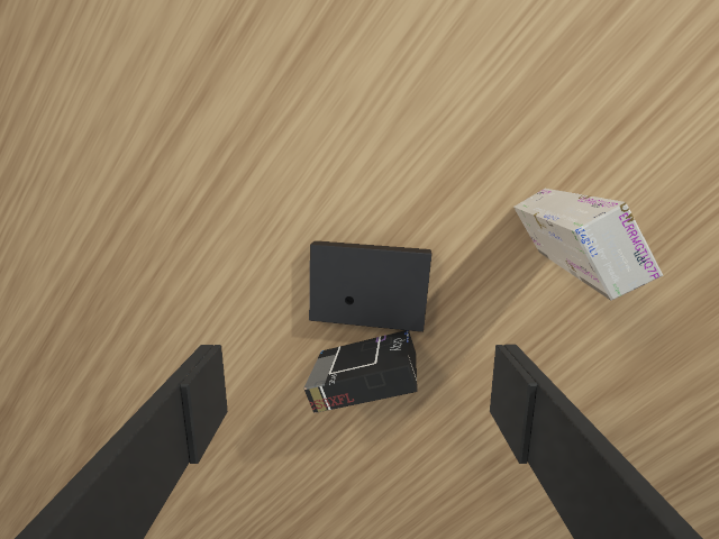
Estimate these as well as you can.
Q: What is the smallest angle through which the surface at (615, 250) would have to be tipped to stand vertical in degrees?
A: 90°.
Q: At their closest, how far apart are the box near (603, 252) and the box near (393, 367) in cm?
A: 9.8cm.
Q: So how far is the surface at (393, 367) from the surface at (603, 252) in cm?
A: 12.1cm.
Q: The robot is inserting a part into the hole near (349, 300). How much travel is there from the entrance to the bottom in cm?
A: 0.7cm.
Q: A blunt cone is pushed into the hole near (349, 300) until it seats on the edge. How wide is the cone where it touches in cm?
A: 0.6cm.
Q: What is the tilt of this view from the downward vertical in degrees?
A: 17°.
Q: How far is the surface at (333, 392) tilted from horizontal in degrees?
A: 0°.
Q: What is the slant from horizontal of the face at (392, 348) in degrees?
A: 90°.
